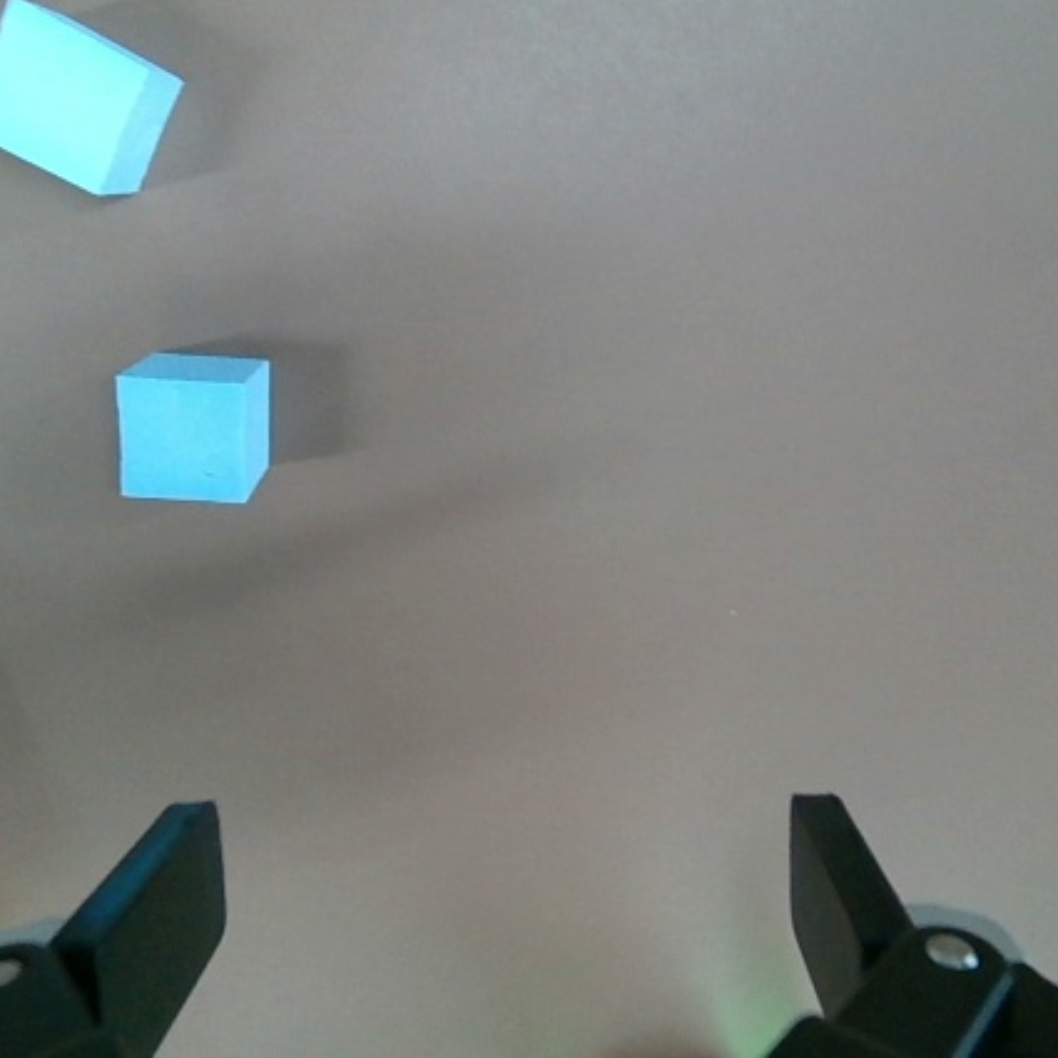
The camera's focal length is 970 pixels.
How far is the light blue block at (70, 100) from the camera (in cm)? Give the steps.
True size ~ 6.1 cm
Edges: (37, 166), (101, 39)
Size in the image = sqrt((101 - 37)**2 + (166 - 39)**2) = 142 px
Depth = focal length * true size / size in the image = 970 * 6.1 / 142 = 41.7 cm
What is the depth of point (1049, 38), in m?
0.506
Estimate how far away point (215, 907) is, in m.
0.148
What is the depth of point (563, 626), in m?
0.578
